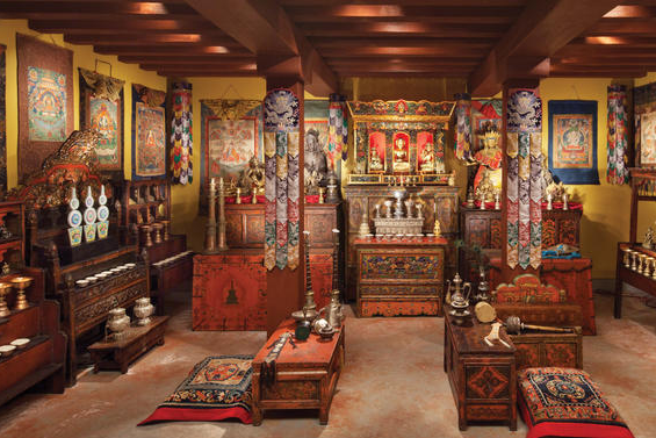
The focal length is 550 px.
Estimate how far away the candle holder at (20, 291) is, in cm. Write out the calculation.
Endpoints: (19, 276), (25, 309)
Physical size ≈ 32.1 cm
Size in pixels = √((25 - 19)² + (309 - 276)²) = 34 px
Distance from the camera = focal length × physical size / size in pixels = 550 × 32.1 / 34 = 519.3 cm
